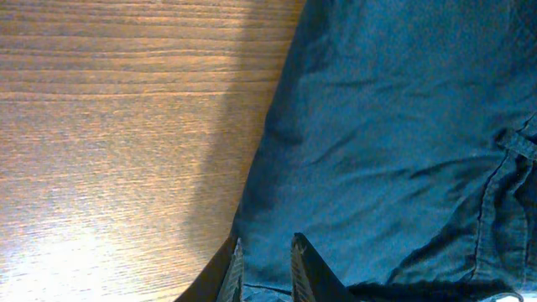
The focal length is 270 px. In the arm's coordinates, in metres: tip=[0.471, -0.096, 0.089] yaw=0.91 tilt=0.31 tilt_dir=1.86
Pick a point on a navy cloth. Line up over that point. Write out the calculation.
Navy cloth: at (394, 169)
Spot straight below the gripper: (242, 171)
Error right in the picture: about 0.110 m
Error up in the picture: about 0.000 m
Picture right, in the arm's axes = (cos(yaw), sin(yaw)) = (cos(0.91), sin(0.91)) = (0.614, 0.790)
Picture up, in the arm's axes = (-sin(yaw), cos(yaw)) = (-0.790, 0.614)
Move = error right * picture right + error up * picture up = 0.110 * (0.614, 0.790) + 0.000 * (-0.790, 0.614) = (0.068, 0.087) m
New position = tip + move = (0.471, -0.096) + (0.068, 0.087) = (0.539, -0.009) m
Distance to move = sqrt(0.068^2 + 0.087^2) = 0.110 m
Lined up to begin with (within 0.02 m)? 0.110 >= 0.02, so no
